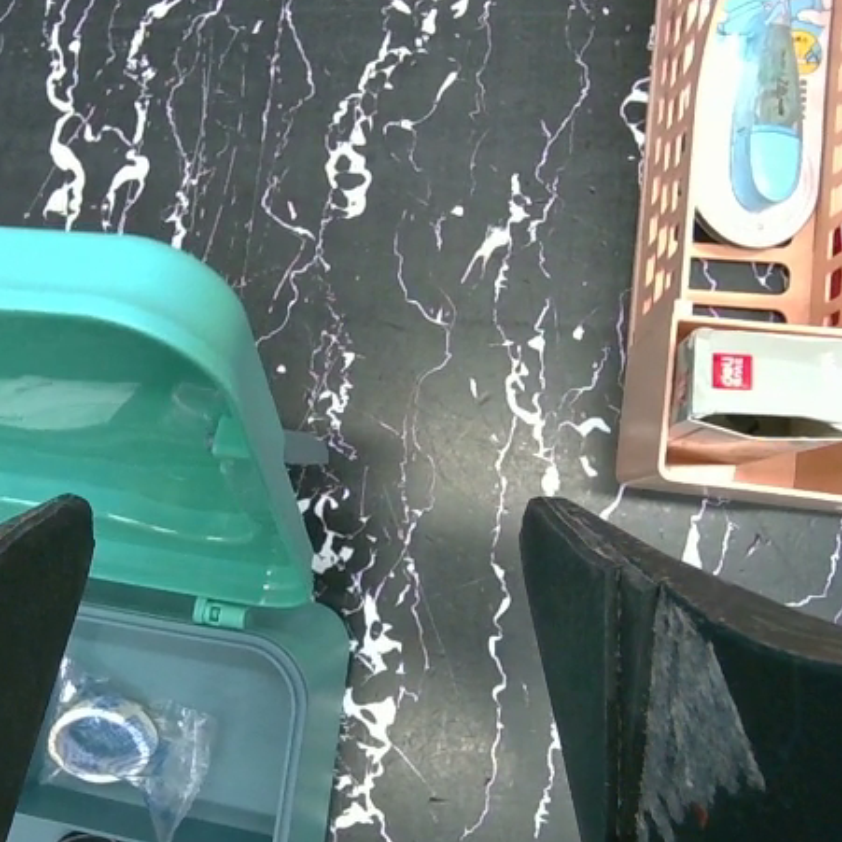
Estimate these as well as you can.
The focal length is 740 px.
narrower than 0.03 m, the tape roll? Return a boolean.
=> False
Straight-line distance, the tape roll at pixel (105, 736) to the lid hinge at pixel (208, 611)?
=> 0.067 m.
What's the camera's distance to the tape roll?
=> 0.271 m.
